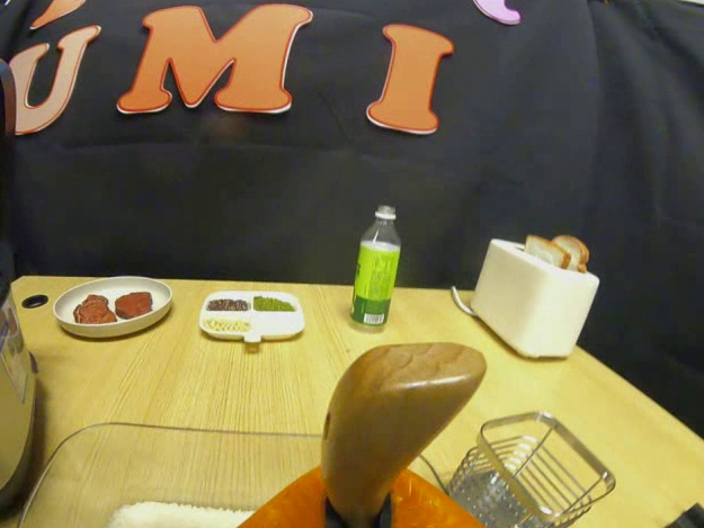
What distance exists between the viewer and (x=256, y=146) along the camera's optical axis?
67.1 cm

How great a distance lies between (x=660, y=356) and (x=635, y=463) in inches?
22.94

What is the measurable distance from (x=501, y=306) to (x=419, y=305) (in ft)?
0.57

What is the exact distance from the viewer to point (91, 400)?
0.969 feet

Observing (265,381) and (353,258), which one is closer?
(265,381)

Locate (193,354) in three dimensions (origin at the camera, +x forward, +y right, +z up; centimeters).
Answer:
(42.8, -20.9, -12.8)

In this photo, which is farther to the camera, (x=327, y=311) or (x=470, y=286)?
(x=470, y=286)

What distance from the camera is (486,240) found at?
0.84 m

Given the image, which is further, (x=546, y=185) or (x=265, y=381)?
(x=546, y=185)

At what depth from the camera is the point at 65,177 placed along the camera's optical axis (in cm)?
57.7

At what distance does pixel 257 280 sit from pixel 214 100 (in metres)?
0.44

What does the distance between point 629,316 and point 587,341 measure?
0.15m

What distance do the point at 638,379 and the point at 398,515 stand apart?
95.7cm

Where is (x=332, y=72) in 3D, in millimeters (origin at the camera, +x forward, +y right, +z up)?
(649, -39, 450)

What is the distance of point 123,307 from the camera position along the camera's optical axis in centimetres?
49.6

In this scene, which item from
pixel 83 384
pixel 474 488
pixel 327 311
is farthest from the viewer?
pixel 327 311

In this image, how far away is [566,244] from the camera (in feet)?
1.81

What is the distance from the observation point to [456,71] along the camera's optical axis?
696 millimetres

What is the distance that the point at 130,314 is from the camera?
0.48 meters

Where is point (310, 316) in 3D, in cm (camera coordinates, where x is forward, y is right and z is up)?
(59.2, -6.9, -9.9)

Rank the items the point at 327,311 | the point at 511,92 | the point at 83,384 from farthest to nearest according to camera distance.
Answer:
the point at 511,92 > the point at 327,311 > the point at 83,384

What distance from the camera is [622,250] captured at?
0.77m

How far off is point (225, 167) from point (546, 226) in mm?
795
